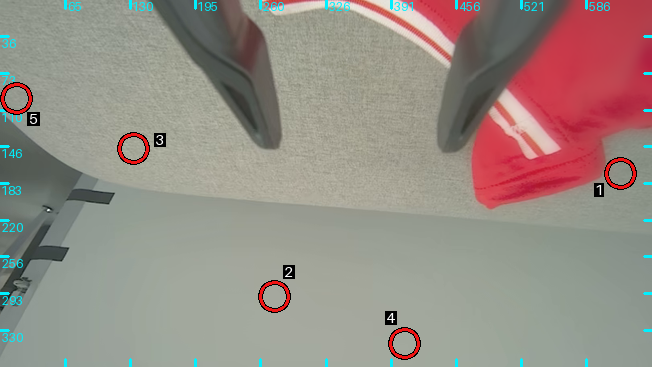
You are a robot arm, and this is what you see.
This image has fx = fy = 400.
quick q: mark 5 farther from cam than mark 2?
nope
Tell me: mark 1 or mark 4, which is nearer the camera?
mark 1
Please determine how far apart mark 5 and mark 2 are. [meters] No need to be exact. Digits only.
0.34
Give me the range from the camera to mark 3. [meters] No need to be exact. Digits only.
0.35
